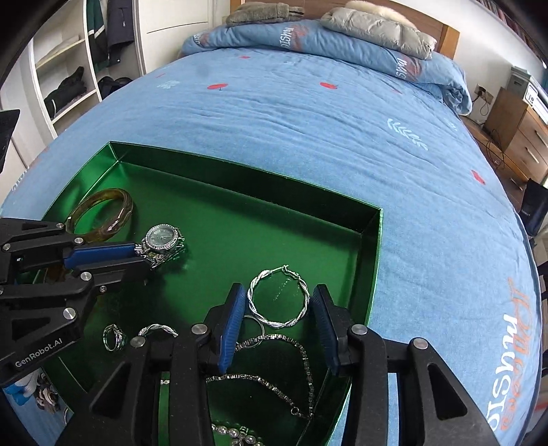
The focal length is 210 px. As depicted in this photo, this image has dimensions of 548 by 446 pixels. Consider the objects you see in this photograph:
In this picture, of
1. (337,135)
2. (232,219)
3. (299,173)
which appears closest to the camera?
(232,219)

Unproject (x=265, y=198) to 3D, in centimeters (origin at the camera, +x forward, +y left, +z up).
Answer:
(16.6, 1.0, 2.8)

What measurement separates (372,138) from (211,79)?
40.0cm

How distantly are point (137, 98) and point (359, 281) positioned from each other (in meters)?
0.592

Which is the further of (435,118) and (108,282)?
(435,118)

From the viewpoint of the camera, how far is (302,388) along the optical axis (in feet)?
0.324

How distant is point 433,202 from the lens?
0.200 metres

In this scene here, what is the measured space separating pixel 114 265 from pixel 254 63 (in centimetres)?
69.9

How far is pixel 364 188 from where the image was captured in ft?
0.654

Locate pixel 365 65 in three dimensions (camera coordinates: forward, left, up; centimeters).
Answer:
(65.2, -38.3, 74.8)

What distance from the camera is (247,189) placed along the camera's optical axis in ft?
0.544

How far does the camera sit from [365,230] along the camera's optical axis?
0.493 ft

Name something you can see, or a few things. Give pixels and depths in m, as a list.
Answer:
- green tray [371, 274]: 0.112 m
- bed [308, 113]: 0.288 m

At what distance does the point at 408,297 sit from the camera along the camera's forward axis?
135 mm

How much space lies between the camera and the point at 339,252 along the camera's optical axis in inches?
5.84

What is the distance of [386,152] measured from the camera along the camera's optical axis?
248 millimetres

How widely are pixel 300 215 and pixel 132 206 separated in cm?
14.6

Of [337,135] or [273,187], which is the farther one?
[337,135]
